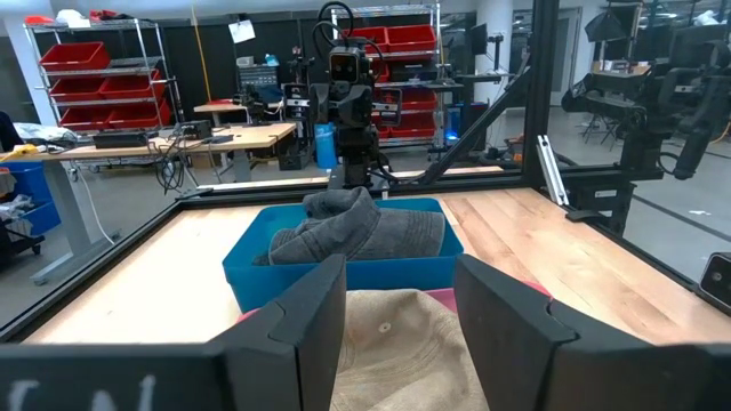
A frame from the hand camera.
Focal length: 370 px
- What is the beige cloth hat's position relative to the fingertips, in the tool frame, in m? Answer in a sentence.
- The move that takes the tool tip to the beige cloth hat, in its own frame, is 0.015 m to the right, 0.137 m down and 0.111 m forward.
